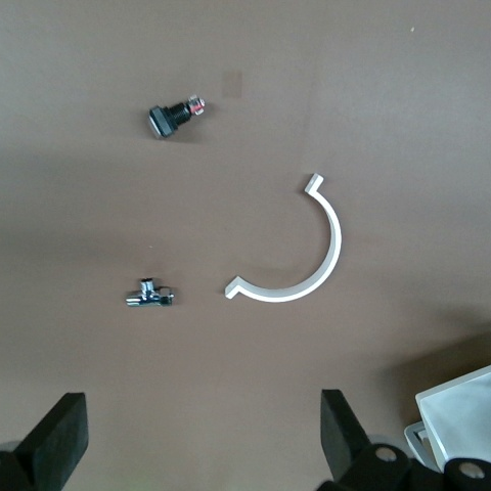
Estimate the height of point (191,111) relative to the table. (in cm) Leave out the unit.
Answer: 1.6
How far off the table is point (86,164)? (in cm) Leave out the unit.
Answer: 0.0
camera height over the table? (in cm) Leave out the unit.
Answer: 50.6
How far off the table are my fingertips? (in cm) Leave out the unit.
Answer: 36.6
